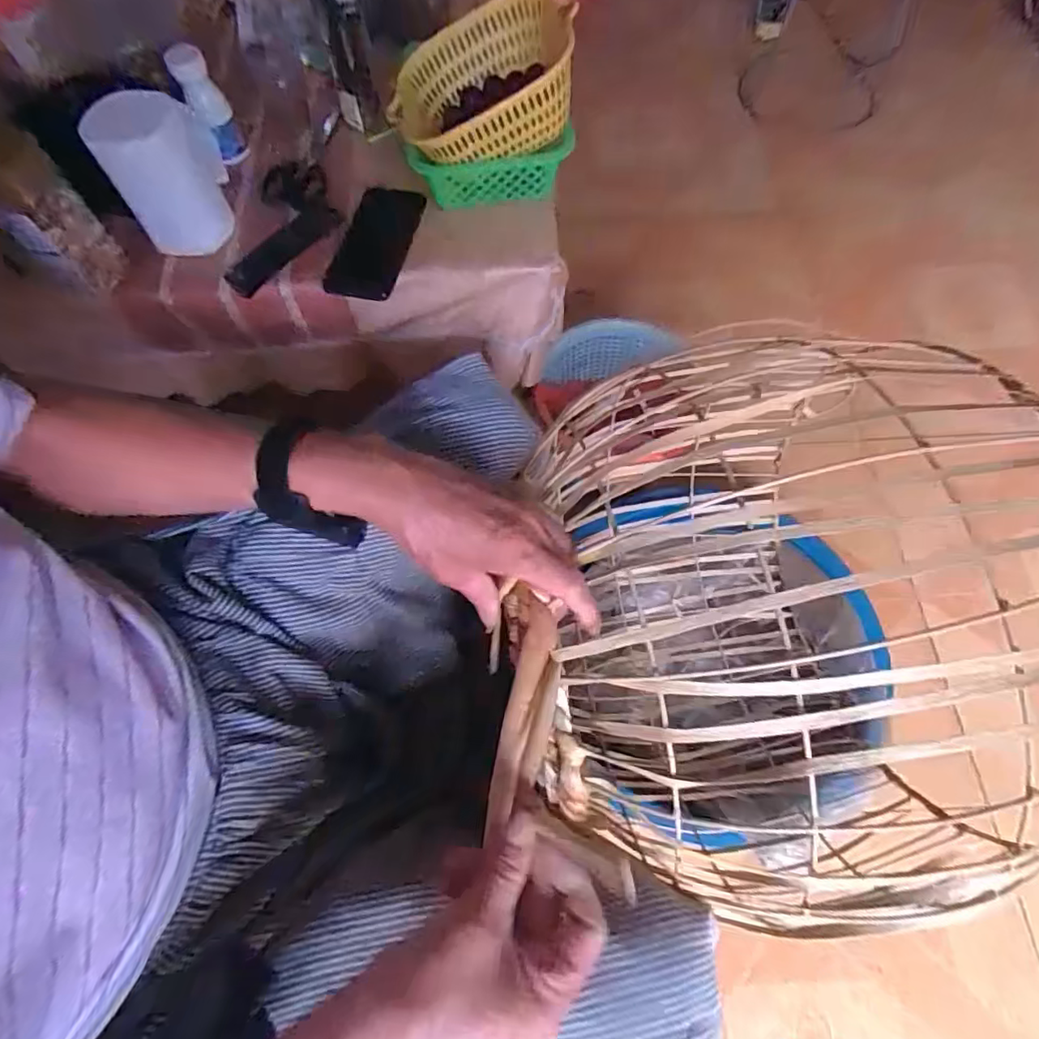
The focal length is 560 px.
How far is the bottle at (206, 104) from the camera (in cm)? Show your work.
Edges: (175, 44), (241, 162)
True size ≈ 15.7 cm
Apparent size = √((241 - 175)² + (162 - 44)²) = 135 px
Depth = focal length × true size / apparent size = 560 × 15.7 / 135 = 65.1 cm
